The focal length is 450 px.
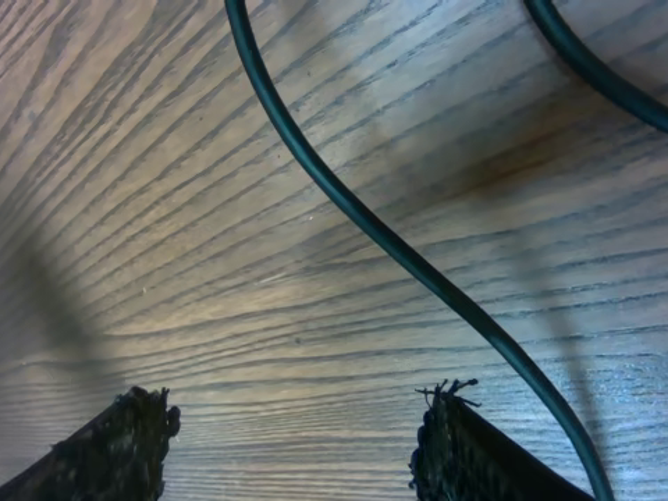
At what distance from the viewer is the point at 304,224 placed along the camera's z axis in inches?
6.06

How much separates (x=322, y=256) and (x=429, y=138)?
0.174 feet

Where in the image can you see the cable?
[387, 238]

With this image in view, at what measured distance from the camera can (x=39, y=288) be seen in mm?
227

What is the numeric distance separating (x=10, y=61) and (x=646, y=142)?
0.22 m

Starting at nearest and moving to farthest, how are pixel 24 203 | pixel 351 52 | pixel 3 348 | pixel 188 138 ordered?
pixel 351 52 < pixel 188 138 < pixel 24 203 < pixel 3 348

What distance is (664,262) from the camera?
0.395ft

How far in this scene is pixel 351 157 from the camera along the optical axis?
13.9cm

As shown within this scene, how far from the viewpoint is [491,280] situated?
13.8 centimetres

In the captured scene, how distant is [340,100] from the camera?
0.439 feet

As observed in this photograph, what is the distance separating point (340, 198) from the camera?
138mm

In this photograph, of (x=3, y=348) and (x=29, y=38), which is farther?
(x=3, y=348)

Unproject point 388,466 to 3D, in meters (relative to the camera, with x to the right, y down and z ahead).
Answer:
(0.022, 0.086, 0.182)

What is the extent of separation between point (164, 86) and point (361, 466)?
0.17 metres

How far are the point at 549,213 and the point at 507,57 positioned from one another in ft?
0.14

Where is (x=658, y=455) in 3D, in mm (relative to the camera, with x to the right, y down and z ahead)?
(95, 61, 140)

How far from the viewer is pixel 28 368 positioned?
26.2cm

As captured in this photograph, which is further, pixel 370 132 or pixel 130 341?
pixel 130 341
